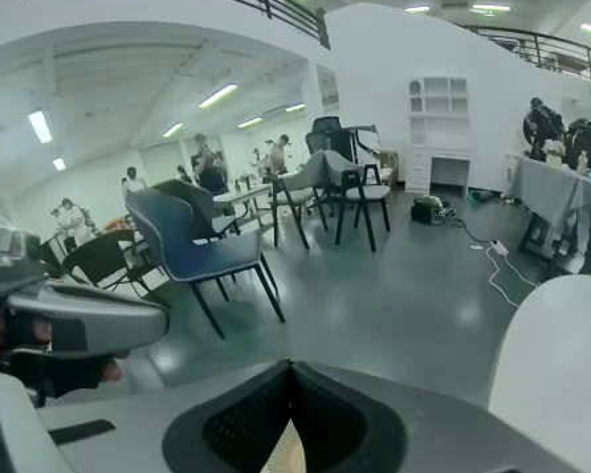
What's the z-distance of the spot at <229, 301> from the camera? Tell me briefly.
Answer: Looks like 1.30 m.
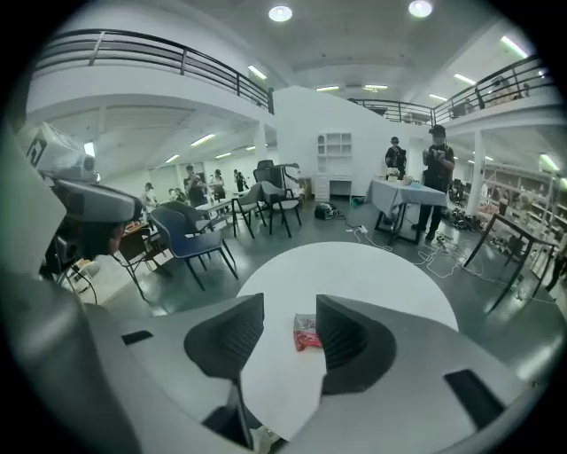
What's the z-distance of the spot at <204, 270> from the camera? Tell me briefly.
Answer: Looks like 1.44 m.
